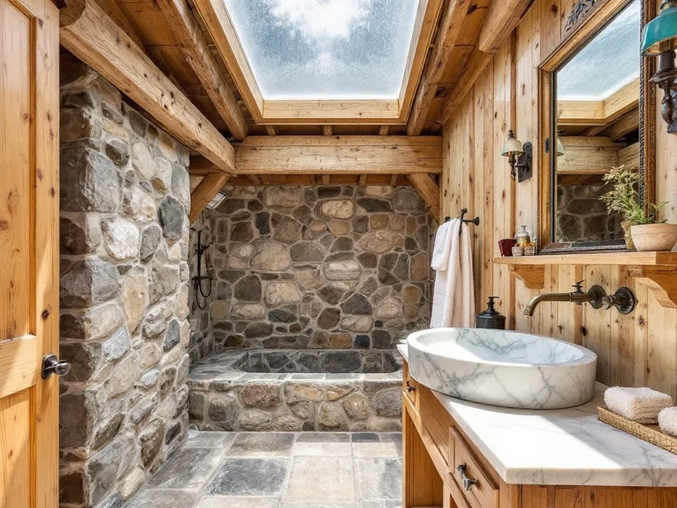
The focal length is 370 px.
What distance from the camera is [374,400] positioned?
8.40 feet

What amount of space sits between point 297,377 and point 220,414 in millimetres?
587

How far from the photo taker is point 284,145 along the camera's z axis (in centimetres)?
301

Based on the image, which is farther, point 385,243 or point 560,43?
point 385,243

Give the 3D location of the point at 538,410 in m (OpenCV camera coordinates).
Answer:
(0.50, 0.39, 0.91)

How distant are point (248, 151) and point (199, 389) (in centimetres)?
184

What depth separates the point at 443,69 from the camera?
6.55ft

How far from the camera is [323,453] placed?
2.32 m

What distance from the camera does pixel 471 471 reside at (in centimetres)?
87

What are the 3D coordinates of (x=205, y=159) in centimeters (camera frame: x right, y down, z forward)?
(-107, -76, 303)

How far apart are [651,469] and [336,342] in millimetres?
3225

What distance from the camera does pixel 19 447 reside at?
1105mm

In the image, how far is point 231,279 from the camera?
3800mm

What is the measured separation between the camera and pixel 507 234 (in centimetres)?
172

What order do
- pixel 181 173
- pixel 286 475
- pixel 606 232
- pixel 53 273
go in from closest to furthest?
pixel 606 232 < pixel 53 273 < pixel 286 475 < pixel 181 173

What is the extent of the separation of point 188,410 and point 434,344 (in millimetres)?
2021

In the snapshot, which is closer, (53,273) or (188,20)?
(53,273)

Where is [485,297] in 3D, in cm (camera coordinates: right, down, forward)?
(82, 24, 204)

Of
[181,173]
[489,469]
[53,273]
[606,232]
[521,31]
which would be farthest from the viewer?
[181,173]

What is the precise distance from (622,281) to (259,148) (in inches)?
104

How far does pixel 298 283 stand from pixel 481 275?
2.10 m

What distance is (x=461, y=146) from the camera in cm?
241

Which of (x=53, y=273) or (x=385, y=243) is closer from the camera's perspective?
(x=53, y=273)
